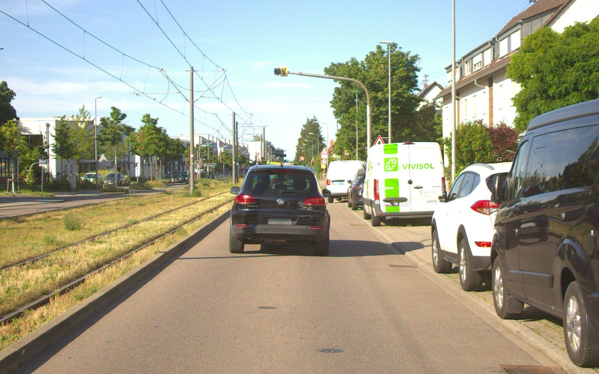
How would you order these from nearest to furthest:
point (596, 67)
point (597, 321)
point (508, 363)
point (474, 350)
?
point (597, 321)
point (508, 363)
point (474, 350)
point (596, 67)

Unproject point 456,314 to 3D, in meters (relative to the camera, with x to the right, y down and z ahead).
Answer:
(1.74, 1.40, 12.24)

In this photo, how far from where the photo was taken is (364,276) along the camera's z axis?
16613mm

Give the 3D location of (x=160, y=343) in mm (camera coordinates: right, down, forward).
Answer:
(-1236, 1378, 9802)

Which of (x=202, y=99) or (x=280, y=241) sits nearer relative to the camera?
(x=280, y=241)

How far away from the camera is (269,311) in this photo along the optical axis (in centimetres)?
1222

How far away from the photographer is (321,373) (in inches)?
333

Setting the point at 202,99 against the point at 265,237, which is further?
the point at 202,99

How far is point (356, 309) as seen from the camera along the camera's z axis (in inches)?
493

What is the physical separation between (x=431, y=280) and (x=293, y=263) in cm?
302

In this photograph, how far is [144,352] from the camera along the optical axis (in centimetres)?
928

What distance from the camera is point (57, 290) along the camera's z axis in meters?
13.9

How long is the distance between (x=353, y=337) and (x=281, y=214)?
8.85m

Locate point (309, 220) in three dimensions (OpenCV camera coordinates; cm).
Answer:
(18, 58, 1933)

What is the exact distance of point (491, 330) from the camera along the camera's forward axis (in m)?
11.1

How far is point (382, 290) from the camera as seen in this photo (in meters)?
14.6

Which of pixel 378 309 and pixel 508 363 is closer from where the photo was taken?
pixel 508 363

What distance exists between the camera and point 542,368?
896cm

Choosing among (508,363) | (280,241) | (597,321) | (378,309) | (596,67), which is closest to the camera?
(597,321)

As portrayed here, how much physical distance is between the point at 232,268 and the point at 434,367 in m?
8.56

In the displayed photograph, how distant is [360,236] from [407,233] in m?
1.15

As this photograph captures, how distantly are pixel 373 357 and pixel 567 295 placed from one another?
1.68 metres

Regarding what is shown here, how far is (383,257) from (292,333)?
9.64 m
